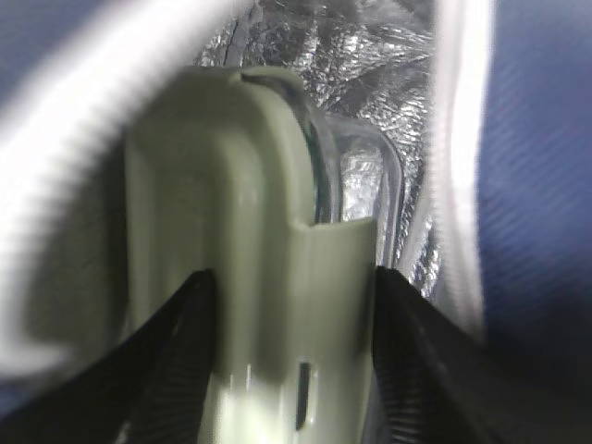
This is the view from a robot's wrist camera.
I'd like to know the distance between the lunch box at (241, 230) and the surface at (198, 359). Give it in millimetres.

29

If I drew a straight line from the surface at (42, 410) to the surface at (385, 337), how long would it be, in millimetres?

69

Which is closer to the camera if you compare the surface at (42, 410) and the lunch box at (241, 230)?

surface at (42, 410)

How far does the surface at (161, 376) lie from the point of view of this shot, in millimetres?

73

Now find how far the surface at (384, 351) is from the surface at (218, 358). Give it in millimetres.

40

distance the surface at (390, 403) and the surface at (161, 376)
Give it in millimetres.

54

